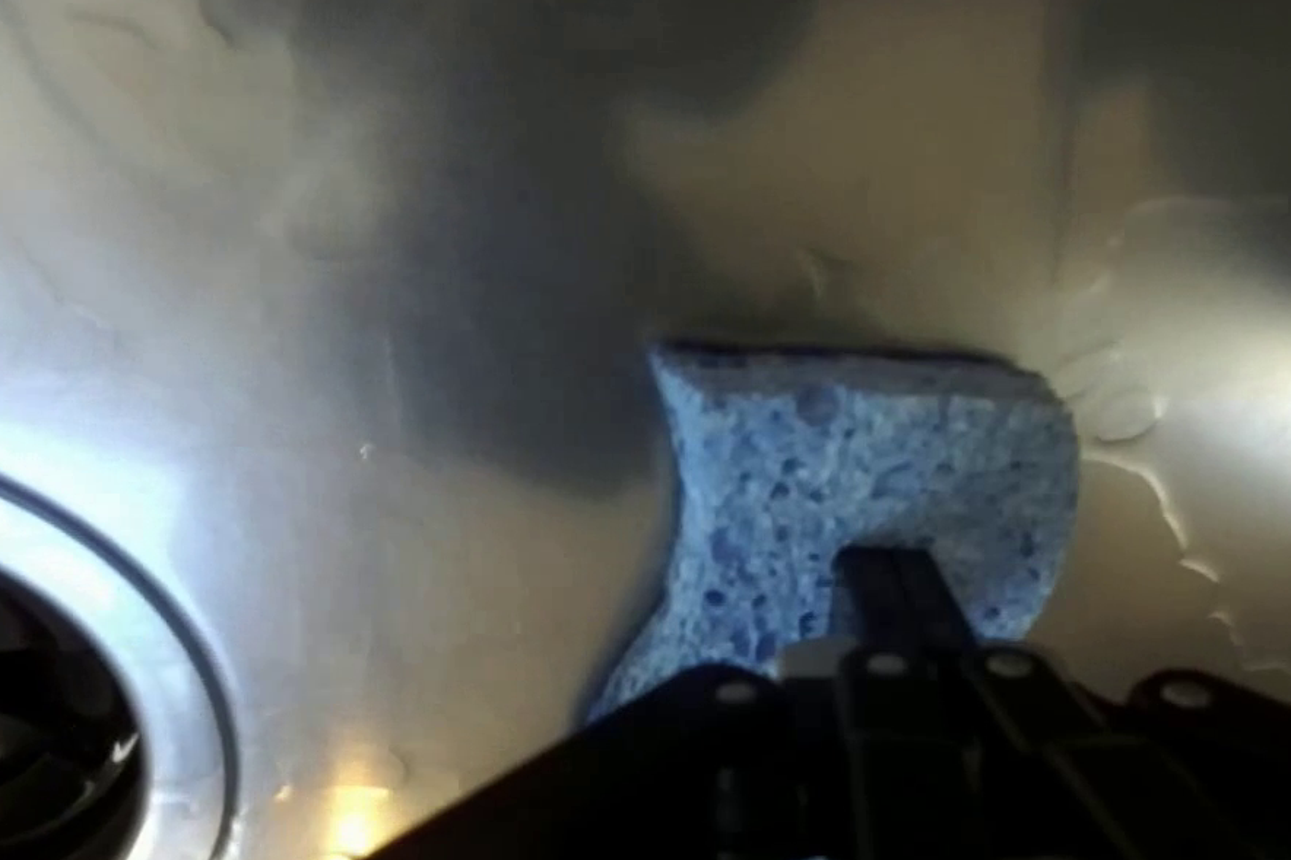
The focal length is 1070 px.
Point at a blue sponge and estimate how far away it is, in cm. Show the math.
Position in the image: (869, 470)
Endpoints: (674, 533), (1066, 546)
Apparent size = √((1066 − 674)² + (546 − 533)²) = 392 px
Real size ≈ 6.6 cm
Depth = focal length × real size ÷ apparent size = 1070 × 6.6 ÷ 392 = 18.0 cm
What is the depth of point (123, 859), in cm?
18.5
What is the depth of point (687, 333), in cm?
16.2
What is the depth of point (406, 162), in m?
0.144
